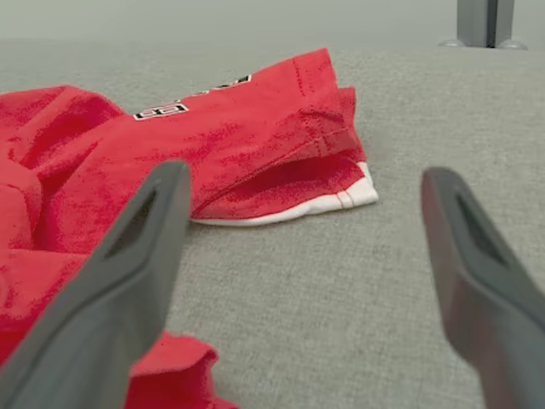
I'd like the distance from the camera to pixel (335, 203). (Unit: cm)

26.2 centimetres.

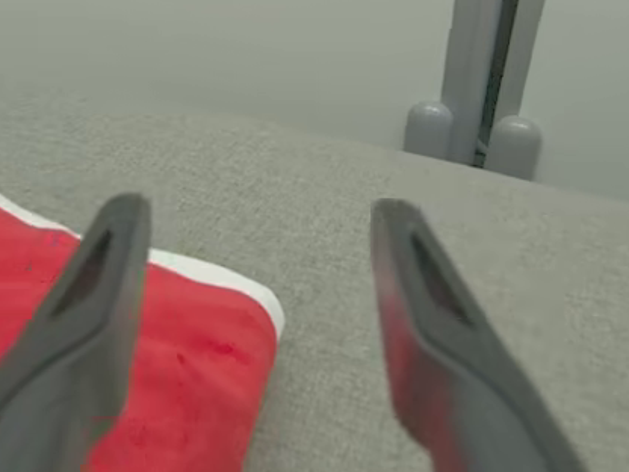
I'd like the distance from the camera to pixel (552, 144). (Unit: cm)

61.1 centimetres.

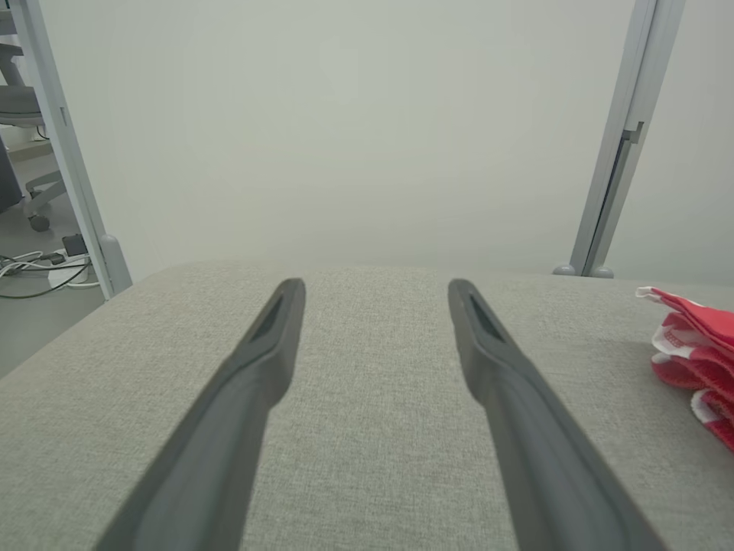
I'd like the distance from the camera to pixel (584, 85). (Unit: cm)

54.9 centimetres.

